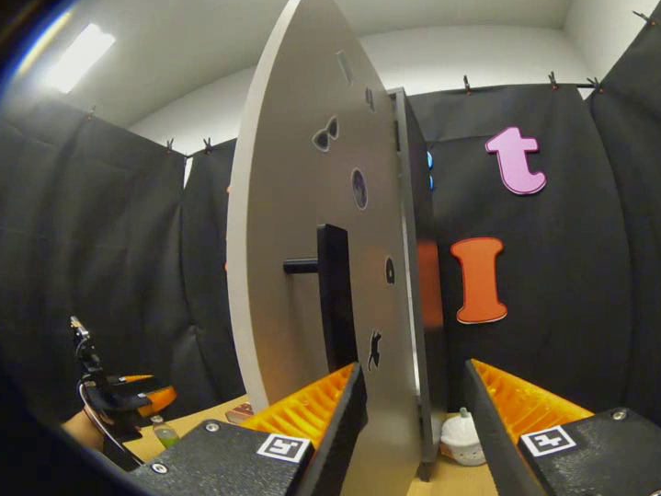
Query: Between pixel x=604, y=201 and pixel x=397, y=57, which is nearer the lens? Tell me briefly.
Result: Pixel x=604, y=201 is closer to the camera.
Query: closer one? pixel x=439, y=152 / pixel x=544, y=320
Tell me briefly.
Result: Pixel x=544, y=320.
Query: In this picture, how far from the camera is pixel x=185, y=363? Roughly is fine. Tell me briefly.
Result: I'd estimate 118 cm.
